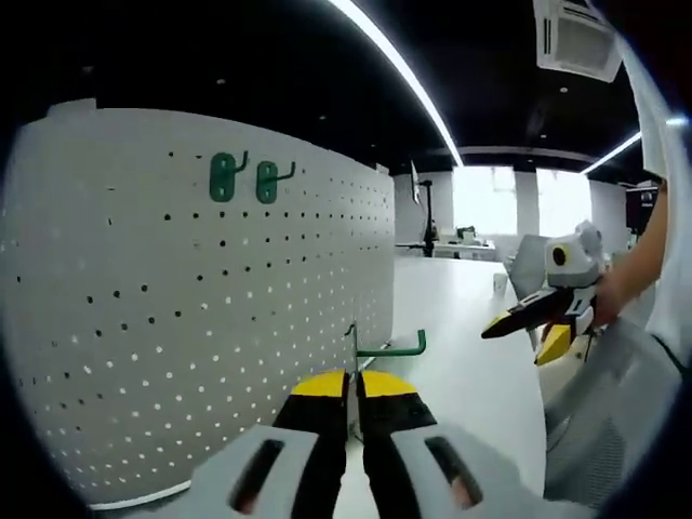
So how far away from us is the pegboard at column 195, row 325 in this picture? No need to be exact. 16cm
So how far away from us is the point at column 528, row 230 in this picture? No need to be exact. 410cm
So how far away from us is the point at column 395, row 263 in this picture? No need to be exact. 167cm
